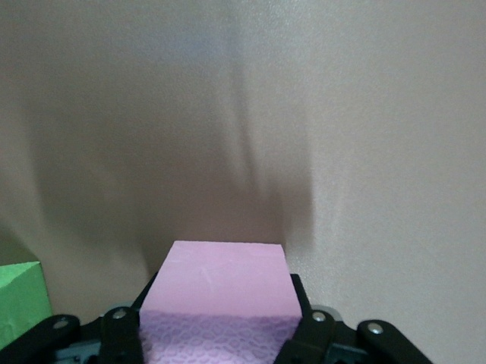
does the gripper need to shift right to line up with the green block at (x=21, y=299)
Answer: no
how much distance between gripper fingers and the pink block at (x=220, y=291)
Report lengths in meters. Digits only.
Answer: 0.045
